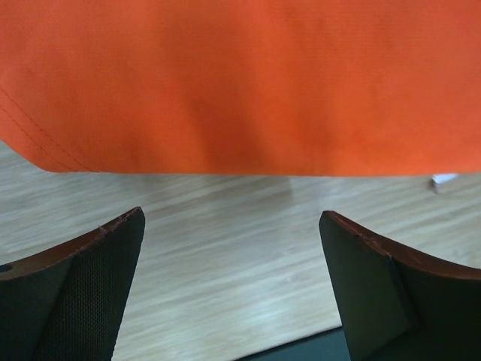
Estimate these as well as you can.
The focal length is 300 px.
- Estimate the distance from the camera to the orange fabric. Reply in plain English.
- The camera is 151 millimetres from the orange fabric.
